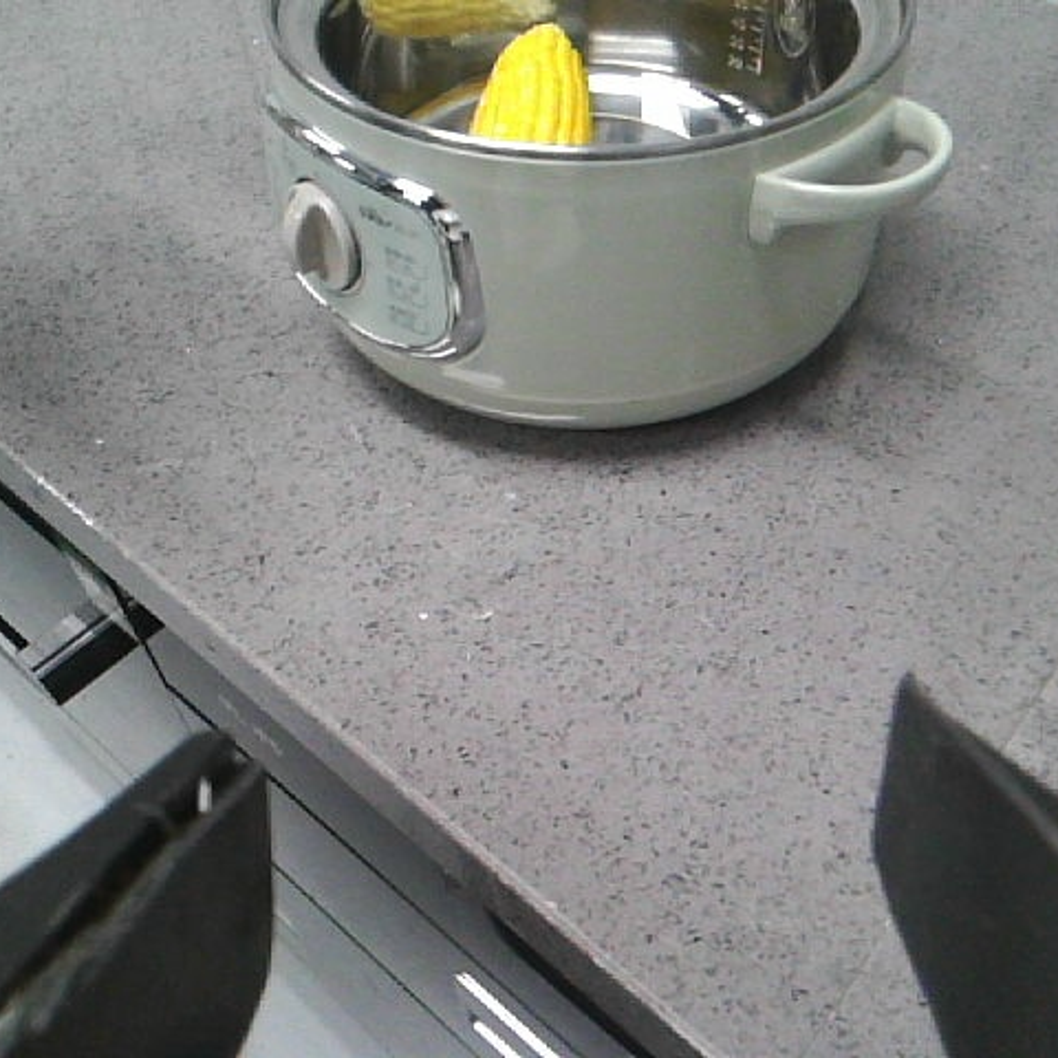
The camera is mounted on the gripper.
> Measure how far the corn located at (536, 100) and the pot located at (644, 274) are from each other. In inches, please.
Roughly 4.6 inches.
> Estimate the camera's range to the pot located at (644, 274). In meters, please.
That's 0.357 meters.
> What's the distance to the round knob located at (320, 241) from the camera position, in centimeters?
About 38.0 centimeters.
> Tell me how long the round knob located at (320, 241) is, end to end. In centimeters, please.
About 3.9 centimeters, I think.
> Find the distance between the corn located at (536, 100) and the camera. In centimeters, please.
Looks like 42.9 centimeters.
